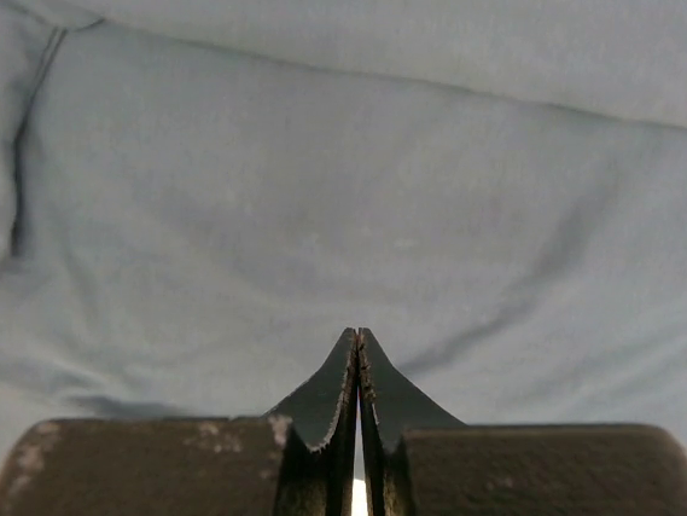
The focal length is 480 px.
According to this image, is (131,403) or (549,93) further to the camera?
(131,403)

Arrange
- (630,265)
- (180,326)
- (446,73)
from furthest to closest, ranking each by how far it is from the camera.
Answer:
(180,326) → (630,265) → (446,73)

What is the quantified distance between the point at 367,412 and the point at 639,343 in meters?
0.195

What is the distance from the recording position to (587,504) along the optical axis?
0.096 ft

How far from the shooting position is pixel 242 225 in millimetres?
208

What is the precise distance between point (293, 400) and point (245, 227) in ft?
0.420

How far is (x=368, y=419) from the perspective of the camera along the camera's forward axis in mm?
83

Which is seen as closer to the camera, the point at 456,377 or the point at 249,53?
the point at 249,53

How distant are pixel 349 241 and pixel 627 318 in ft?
0.448

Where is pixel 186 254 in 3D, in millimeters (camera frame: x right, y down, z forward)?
(-69, -2, 213)

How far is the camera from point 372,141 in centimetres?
19.2

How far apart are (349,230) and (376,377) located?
0.110 metres

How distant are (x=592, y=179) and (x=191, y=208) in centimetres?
16.8

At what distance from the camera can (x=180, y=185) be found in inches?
7.93

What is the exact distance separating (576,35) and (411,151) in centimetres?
7.3

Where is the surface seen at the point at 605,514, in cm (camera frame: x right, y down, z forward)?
(1.7, 1.6, 2.9)

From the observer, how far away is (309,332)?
229 mm

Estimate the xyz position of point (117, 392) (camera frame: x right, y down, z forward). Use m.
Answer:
(-0.117, 0.069, 0.247)

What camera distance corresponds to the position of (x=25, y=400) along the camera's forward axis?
251 millimetres

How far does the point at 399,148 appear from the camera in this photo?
0.630 feet

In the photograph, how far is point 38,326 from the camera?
23.3cm

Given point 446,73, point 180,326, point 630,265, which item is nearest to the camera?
point 446,73

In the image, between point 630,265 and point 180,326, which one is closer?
point 630,265
